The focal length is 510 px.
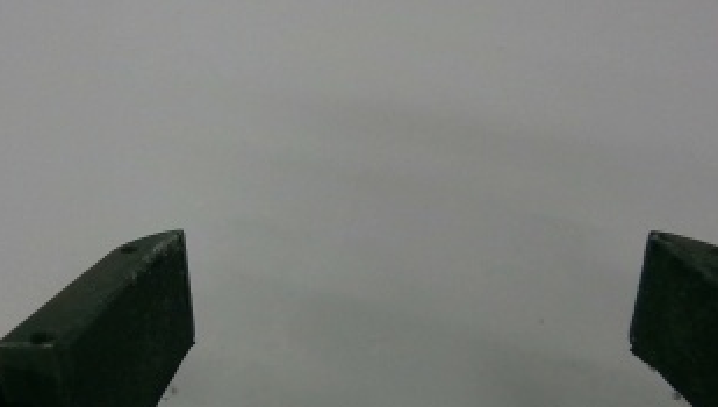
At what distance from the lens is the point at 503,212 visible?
0.147 metres

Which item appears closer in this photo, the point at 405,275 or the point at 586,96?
the point at 405,275

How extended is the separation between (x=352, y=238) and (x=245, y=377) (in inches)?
1.84

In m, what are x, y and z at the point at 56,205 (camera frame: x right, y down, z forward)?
(-0.089, 0.001, 0.149)

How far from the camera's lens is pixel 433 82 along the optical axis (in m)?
0.176

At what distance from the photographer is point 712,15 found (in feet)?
0.640

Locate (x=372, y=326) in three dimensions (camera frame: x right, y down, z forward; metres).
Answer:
(0.004, 0.032, 0.130)

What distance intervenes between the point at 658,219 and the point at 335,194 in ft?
0.313

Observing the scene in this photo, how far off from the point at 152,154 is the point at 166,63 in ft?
0.134

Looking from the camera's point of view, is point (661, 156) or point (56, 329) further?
point (661, 156)

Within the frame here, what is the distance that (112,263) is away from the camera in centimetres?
7.8

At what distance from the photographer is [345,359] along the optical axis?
12.5 centimetres

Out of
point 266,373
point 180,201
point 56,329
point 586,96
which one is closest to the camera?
point 56,329

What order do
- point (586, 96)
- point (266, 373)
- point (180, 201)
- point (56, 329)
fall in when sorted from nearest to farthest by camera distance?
point (56, 329), point (266, 373), point (180, 201), point (586, 96)

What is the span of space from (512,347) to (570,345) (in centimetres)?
1.5

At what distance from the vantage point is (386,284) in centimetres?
13.6

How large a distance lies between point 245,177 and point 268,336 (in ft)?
0.166

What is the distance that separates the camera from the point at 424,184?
0.153 m

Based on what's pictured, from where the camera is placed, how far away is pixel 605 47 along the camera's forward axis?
18.5 centimetres

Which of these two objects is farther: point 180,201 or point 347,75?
point 347,75

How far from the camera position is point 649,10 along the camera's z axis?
197mm

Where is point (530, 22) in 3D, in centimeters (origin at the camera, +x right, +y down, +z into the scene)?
(6.6, -6.9, 19.3)

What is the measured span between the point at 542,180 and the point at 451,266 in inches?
1.65
